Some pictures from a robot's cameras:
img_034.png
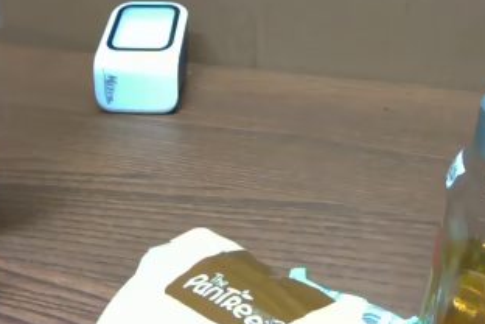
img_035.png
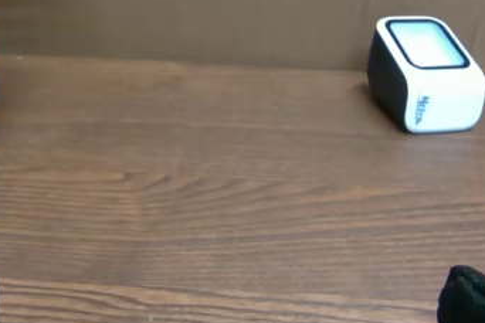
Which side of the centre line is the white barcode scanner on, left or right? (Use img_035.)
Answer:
right
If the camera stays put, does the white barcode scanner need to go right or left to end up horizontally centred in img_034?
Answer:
right
